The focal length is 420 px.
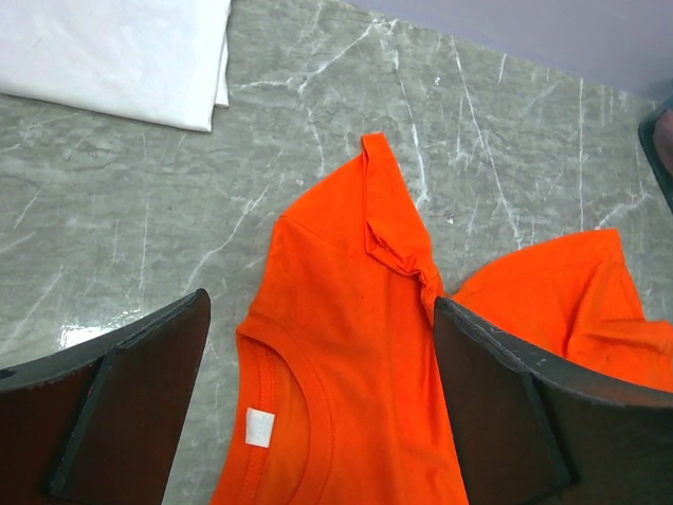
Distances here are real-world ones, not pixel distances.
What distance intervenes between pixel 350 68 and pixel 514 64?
0.274m

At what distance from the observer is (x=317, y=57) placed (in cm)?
48.6

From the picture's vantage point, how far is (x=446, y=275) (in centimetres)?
44.6

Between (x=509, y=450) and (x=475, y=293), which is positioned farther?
(x=475, y=293)

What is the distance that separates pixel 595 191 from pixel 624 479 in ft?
2.049

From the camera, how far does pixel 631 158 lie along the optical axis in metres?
0.630

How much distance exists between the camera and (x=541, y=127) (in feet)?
1.906

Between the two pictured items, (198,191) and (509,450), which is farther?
(198,191)

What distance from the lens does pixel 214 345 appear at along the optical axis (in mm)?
346

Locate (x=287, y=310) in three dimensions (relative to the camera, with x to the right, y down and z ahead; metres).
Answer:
(-0.043, 0.051, 0.365)

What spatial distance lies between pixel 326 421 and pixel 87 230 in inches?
10.13

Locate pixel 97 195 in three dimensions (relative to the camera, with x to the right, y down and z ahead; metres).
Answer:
(-0.206, -0.049, 0.354)

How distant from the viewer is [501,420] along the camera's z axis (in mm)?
88

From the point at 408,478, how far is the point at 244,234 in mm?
263

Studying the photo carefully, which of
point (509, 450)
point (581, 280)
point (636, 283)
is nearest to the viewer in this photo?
point (509, 450)

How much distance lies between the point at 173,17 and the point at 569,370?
0.465m

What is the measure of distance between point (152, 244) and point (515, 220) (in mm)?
409

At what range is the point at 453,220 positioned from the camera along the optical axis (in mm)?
474

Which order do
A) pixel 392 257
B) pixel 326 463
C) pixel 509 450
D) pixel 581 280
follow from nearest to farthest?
pixel 509 450, pixel 326 463, pixel 392 257, pixel 581 280

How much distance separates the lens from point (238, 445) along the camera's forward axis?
0.325 m

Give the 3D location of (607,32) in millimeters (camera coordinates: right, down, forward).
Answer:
(383, -311, 582)

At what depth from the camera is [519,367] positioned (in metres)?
0.084

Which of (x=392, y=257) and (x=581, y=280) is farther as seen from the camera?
(x=581, y=280)
